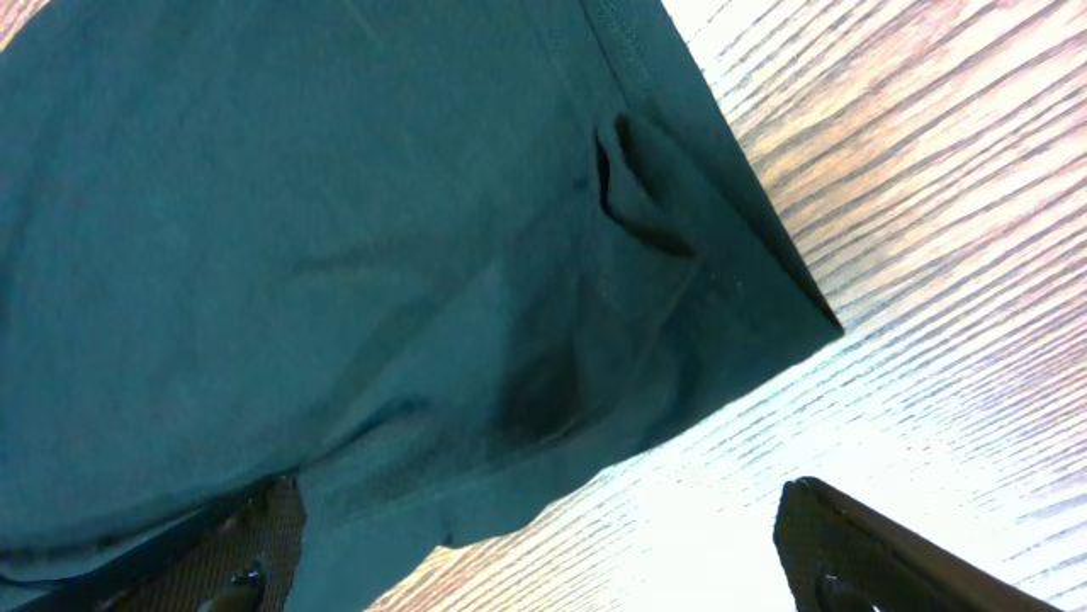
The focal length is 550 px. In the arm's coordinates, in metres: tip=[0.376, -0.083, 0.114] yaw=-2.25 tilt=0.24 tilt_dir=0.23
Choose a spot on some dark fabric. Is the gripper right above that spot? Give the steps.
Dark fabric: pixel (401, 266)
Going straight down, the gripper lands at: (600, 312)
Gap right in the image ≈ -0.080 m
Gap up in the image ≈ 0.012 m
Image right, in the arm's axes = (cos(yaw), sin(yaw)) = (cos(-2.25), sin(-2.25)) = (-0.628, -0.778)
Image up, in the arm's axes = (-sin(yaw), cos(yaw)) = (0.778, -0.628)
Move = gap right × image right + gap up × image up = -0.080 × (-0.628, -0.778) + 0.012 × (0.778, -0.628) = (0.060, 0.055) m
New position = tip + move = (0.376, -0.083) + (0.060, 0.055) = (0.436, -0.028) m
Length of the move = √(0.060² + 0.055²) = 0.081 m
Lined up (within 0.02 m)? 0.081 ≥ 0.02, so no
